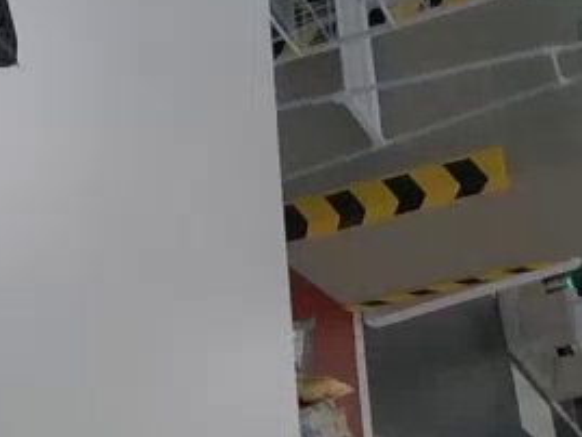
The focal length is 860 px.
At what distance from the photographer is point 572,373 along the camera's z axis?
8.383m

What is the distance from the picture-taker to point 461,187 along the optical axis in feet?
8.068

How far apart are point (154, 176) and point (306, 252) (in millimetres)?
2230

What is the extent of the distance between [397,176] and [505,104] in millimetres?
373

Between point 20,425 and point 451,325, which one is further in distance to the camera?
point 451,325

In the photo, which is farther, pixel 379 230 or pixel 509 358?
pixel 509 358

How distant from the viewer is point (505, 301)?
689.5cm

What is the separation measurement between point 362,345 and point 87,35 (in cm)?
298.0

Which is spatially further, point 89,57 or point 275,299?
point 275,299

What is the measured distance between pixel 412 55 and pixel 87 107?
2.296 metres

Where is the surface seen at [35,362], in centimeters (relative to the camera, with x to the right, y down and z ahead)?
(-11.8, 6.8, 40.3)

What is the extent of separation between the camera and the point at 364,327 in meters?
3.517

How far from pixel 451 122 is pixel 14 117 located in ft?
6.970

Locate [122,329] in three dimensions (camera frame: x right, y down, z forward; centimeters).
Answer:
(-9.2, 6.2, 47.5)

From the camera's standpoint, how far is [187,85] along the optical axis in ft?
2.070

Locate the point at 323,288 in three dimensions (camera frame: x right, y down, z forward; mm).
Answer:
(121, 257, 3081)

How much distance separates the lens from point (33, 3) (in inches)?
18.99

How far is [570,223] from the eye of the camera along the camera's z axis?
271.5 cm

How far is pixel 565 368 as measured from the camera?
8360 millimetres

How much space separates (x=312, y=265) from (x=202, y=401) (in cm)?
234.1

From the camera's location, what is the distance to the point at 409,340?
4.145m

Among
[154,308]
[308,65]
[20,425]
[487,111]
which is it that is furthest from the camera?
[308,65]

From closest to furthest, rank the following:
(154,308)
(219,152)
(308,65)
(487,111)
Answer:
(154,308), (219,152), (487,111), (308,65)
